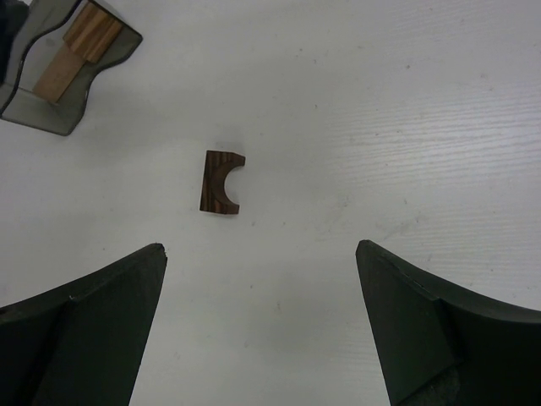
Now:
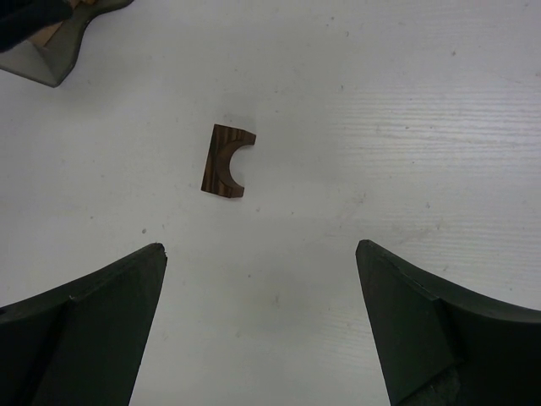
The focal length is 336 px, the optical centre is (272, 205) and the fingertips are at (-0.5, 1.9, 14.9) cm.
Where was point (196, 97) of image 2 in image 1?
[190, 131]
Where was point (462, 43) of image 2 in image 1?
[414, 57]
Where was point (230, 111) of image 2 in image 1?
[221, 139]
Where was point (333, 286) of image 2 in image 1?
[329, 288]
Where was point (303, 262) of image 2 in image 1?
[298, 268]
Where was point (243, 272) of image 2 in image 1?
[246, 284]
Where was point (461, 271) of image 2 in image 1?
[444, 259]
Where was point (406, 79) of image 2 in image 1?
[370, 93]
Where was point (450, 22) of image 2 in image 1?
[401, 41]
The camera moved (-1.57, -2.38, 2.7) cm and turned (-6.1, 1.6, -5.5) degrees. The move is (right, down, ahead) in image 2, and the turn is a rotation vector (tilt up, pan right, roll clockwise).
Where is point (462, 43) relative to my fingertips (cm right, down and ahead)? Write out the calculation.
In image 1: (414, 57)
Lens distortion: small
Corrected for the turn = (414, 57) rotated by (6.1, -1.6, 5.5) degrees = (426, 29)
Parallax in x = 426 - 462 = -36 px
Pixels from centre = 426 - 272 = 154 px
Depth = (focal length × move right - pixels from centre × move ahead) / parallax = (336 × (-1.57) - 154 × 2.7) / (-36) = (-527.52 - 415.8) / (-36) = -943.32 / (-36) = 26.2 cm
Right of the camera ≈ 15.1 cm
Down from the camera ≈ -12.8 cm
From the fingertips = (right, down, depth) - fingertips = (15.1, -12.8, 26.2) - (-0.5, 1.9, 14.9) = (15.6, -14.7, 11.3) cm
If I closed now, would that point be between the fingertips? no
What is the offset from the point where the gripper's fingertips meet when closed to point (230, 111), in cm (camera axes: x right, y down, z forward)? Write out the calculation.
In image 1: (221, 139)
Lens distortion: small
Corrected for the turn = (221, 139) rotated by (6.1, -1.6, 5.5) degrees = (218, 95)
Parallax in y = 95 - 111 = -16 px
Pixels from centre = 95 - 205 = -110 px
Depth = (focal length × move down - pixels from centre × move ahead) / parallax = (336 × (-2.38) - (-110) × 2.7) / (-16) = (-799.68 - (-297)) / (-16) = -502.68 / (-16) = 31.4 cm
Right of the camera = (x - centre x) × depth / focal length = (230 - 272) × 31.4 / 336 = -3.9 cm
Down from the camera = (y - centre y) × depth / focal length = (111 - 205) × 31.4 / 336 = -8.8 cm
From the fingertips = (right, down, depth) - fingertips = (-3.9, -8.8, 31.4) - (-0.5, 1.9, 14.9) = (-3.4, -10.7, 16.5) cm
If I closed now, would that point be between the fingertips? no
